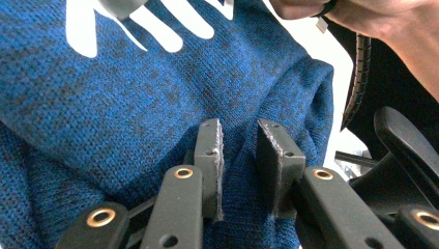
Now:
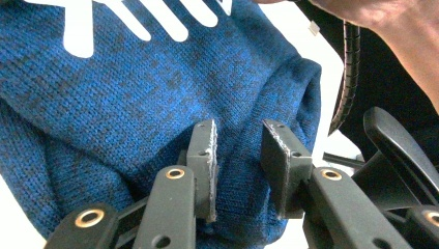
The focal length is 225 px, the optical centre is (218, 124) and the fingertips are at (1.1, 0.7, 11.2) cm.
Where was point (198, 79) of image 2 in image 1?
[194, 94]
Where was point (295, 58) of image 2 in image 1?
[304, 60]
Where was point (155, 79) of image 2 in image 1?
[156, 91]
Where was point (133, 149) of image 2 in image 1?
[134, 171]
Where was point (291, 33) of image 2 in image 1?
[299, 32]
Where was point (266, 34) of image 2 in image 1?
[271, 36]
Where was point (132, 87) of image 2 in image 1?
[133, 99]
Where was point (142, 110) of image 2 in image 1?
[144, 125]
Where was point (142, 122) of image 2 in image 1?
[144, 140]
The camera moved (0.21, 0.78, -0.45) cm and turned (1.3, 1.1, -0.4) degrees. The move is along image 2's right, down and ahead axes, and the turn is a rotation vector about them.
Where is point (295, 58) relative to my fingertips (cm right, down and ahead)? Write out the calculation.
Match in image 1: (304, 60)
Lens distortion: small
Corrected for the turn = (304, 60) rotated by (-1.3, -1.1, 0.4) degrees = (299, 66)
Disparity in y = 66 - 58 = 8 px, too small to triangulate
Estimated depth ≈ 18.2 cm
Right of the camera = (x - centre x) * depth / focal length = (295 - 218) * 18.2 / 225 = 6.2 cm
Down from the camera = (y - centre y) * depth / focal length = (58 - 124) * 18.2 / 225 = -5.3 cm
From the fingertips = (right, down, depth) - fingertips = (6.2, -5.3, 18.2) - (1.1, 0.7, 11.2) = (5.1, -6.0, 7.0) cm
Would the fingertips close on that exact spot? no
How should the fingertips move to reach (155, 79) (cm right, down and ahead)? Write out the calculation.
Match in image 1: (156, 91)
Lens distortion: small
Corrected for the turn = (156, 91) rotated by (-1.3, -1.1, 0.4) degrees = (152, 96)
Disparity in y = 96 - 79 = 17 px
Pixels from centre = 96 - 124 = -28 px
Depth = (focal length * move down - pixels from centre * move ahead) / disparity = (225 * 0.78 - (-28) * (-0.45)) / 17 = (175.5 - 12.6) / 17 = 162.9 / 17 = 9.6 cm
Right of the camera = (x - centre x) * depth / focal length = (155 - 218) * 9.6 / 225 = -2.7 cm
Down from the camera = (y - centre y) * depth / focal length = (79 - 124) * 9.6 / 225 = -1.9 cm
From the fingertips = (right, down, depth) - fingertips = (-2.7, -1.9, 9.6) - (1.1, 0.7, 11.2) = (-3.8, -2.6, -1.6) cm
Would the fingertips close on that exact spot? no
